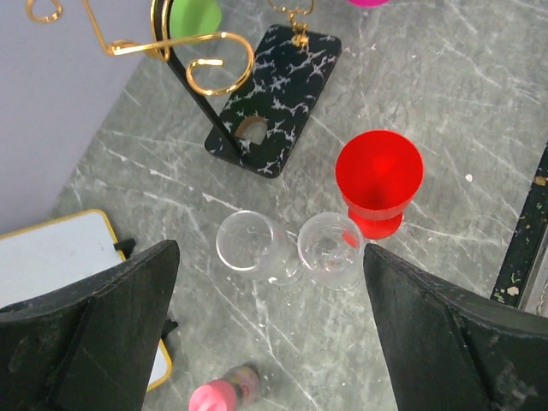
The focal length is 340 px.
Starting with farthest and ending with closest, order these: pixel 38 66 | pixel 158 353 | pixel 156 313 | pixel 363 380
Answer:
1. pixel 38 66
2. pixel 158 353
3. pixel 363 380
4. pixel 156 313

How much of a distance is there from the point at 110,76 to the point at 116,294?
25.78 inches

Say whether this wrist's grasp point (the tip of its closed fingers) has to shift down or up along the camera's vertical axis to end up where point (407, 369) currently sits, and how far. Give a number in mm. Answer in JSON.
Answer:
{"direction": "down", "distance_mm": 30}

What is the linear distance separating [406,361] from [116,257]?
1.664 ft

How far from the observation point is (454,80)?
1.652ft

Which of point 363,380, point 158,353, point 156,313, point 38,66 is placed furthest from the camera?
point 38,66

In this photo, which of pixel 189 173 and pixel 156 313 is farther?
pixel 189 173

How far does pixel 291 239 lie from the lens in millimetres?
494

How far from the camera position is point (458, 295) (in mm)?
89

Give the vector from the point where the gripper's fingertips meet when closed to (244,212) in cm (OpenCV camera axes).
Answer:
(-2.9, -1.4, 17.9)

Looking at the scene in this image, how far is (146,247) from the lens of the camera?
0.547 meters

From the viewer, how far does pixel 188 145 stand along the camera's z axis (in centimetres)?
58.4

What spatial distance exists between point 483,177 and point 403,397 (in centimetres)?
44.1

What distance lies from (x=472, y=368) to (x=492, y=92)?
54.1cm

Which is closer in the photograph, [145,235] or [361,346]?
[361,346]

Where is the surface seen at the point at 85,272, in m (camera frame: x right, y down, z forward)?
(-0.279, 0.097, 0.494)

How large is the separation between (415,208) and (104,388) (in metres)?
0.452

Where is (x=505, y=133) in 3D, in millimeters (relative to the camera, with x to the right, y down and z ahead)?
(326, -104, 465)

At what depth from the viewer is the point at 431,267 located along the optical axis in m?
0.439

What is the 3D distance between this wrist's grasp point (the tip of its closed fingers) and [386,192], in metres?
0.297

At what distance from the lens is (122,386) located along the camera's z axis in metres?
0.095

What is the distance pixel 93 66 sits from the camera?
59.0cm

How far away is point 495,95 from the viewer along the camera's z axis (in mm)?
483

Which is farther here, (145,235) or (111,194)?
(111,194)

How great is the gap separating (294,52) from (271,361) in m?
0.485

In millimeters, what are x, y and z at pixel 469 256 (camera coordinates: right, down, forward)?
(255, 63, 432)

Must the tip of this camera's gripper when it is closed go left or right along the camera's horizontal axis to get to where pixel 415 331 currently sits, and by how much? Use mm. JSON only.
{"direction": "right", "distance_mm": 40}
